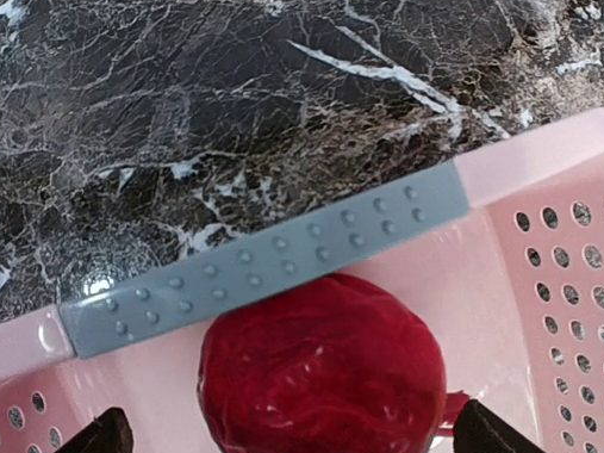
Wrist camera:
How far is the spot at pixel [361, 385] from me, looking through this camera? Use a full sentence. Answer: The picture puts the spot at pixel [361, 385] at a depth of 3.6 inches.
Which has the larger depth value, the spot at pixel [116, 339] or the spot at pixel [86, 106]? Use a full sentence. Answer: Ranking the spot at pixel [116, 339] and the spot at pixel [86, 106] by depth, the farther comes out as the spot at pixel [86, 106].
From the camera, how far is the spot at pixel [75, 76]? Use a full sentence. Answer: From the viewpoint of this photo, the spot at pixel [75, 76] is 5.7 inches away.
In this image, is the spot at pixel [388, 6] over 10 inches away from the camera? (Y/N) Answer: N
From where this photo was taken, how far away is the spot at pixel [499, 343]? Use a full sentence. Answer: The camera sees the spot at pixel [499, 343] at a depth of 6.3 inches.
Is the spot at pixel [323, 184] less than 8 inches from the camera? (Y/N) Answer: Y
